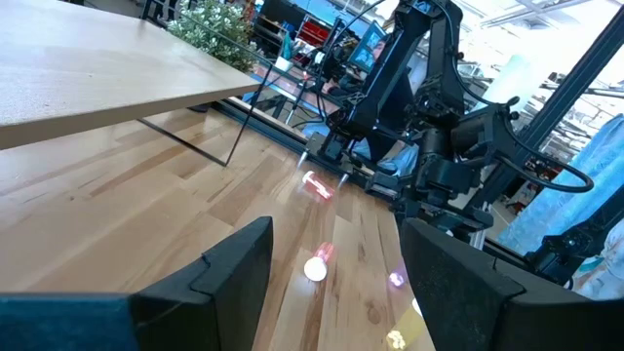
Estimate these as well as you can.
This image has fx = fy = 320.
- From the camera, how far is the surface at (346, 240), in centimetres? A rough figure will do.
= 49
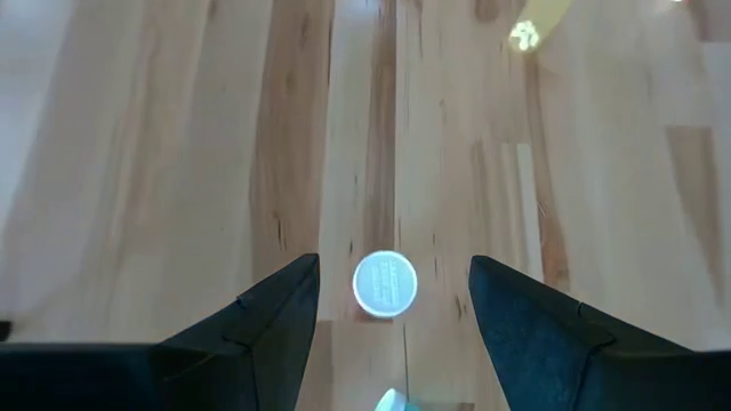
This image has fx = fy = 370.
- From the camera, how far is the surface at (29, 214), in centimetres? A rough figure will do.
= 21
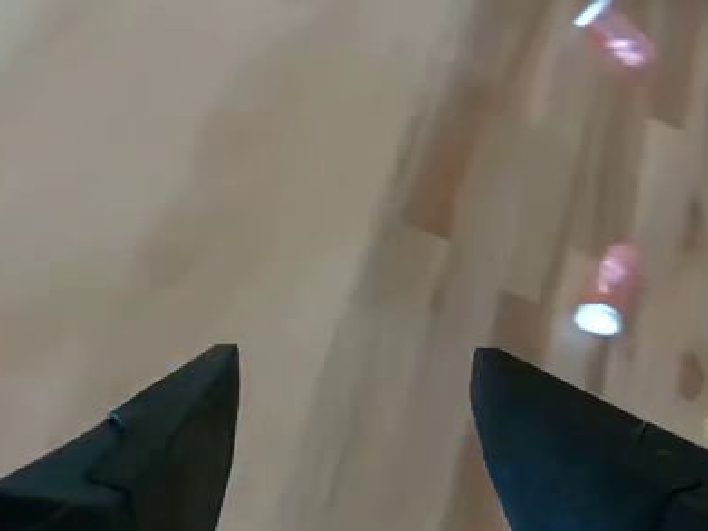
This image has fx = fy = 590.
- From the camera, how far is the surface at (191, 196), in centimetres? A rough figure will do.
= 22
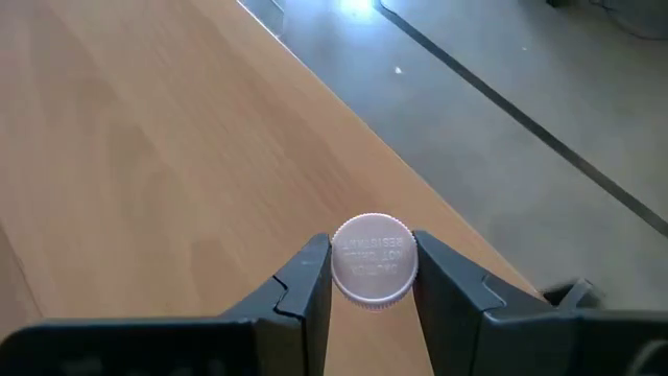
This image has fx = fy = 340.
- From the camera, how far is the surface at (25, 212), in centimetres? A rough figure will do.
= 17
